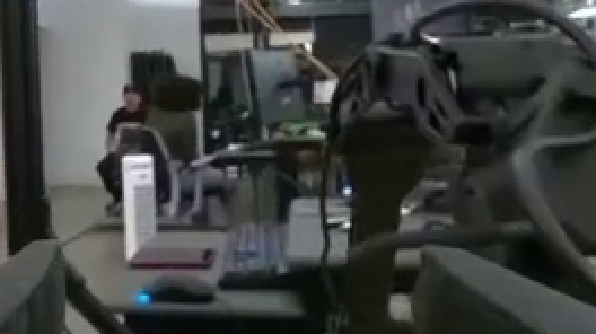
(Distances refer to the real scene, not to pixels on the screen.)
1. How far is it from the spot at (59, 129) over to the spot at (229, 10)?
It's about 1.583 m.
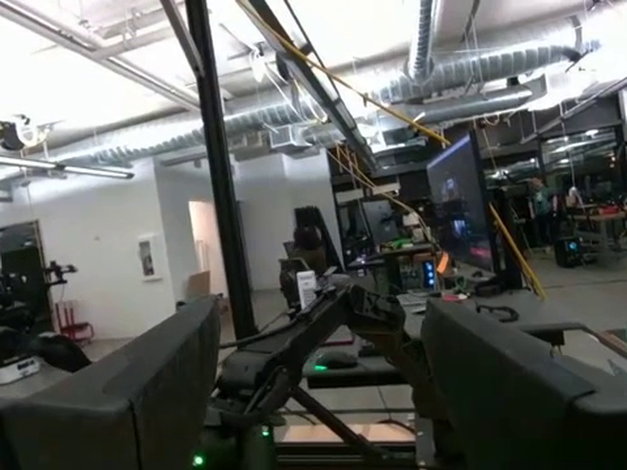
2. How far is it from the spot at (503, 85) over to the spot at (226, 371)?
It's about 5.756 m.
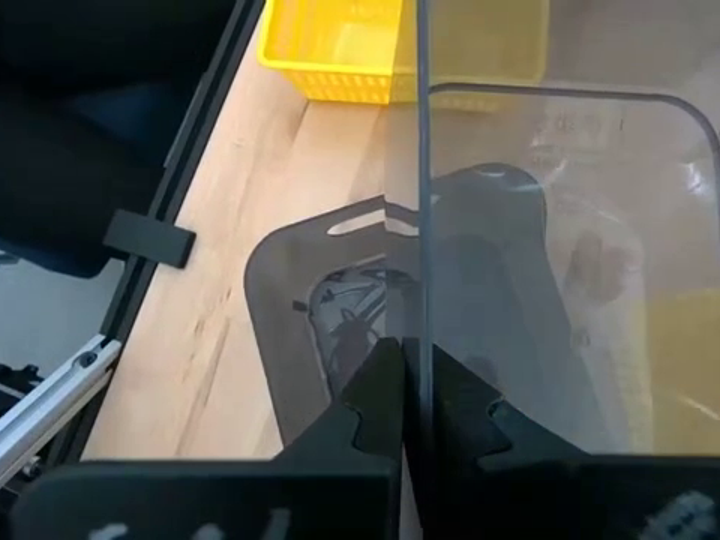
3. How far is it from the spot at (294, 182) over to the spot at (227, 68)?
It's about 0.097 m.
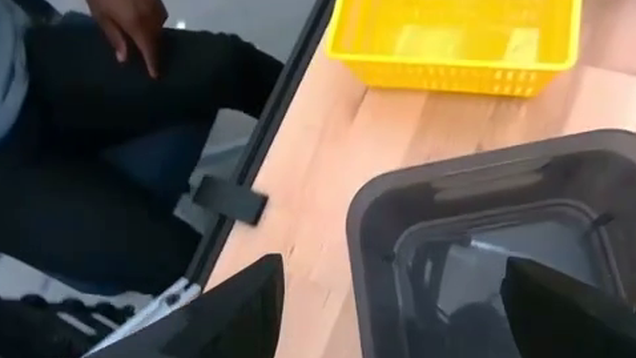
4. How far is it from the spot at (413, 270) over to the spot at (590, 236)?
It's about 0.109 m.
